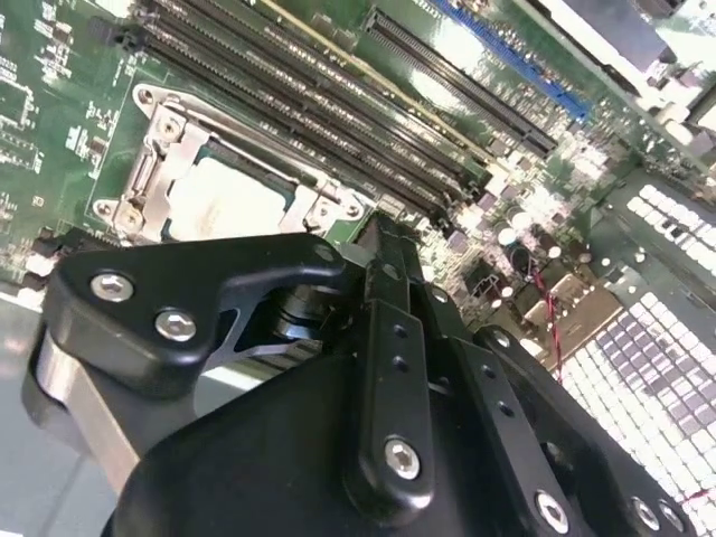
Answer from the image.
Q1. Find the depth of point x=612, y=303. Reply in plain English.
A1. Seen from the camera, point x=612, y=303 lies at a depth of 19.7 cm.

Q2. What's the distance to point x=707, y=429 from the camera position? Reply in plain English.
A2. Seen from the camera, point x=707, y=429 lies at a depth of 14.8 cm.

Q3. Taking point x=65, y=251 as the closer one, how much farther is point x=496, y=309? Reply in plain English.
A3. Relative to the camera, point x=496, y=309 is deeper than point x=65, y=251 by 4.1 cm.

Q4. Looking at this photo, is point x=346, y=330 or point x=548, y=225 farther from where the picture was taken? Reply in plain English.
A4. Between point x=346, y=330 and point x=548, y=225, the one lying at greater depth is point x=548, y=225.

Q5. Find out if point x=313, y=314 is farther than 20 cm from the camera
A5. No

